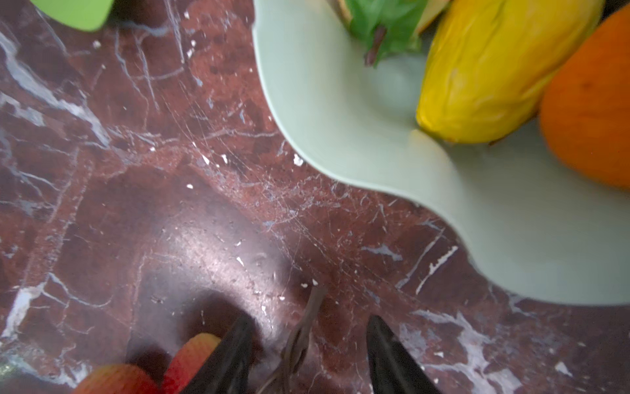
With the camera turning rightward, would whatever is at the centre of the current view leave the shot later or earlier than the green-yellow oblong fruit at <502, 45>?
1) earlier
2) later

1

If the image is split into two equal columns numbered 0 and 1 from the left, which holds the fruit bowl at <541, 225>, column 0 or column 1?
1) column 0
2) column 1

2

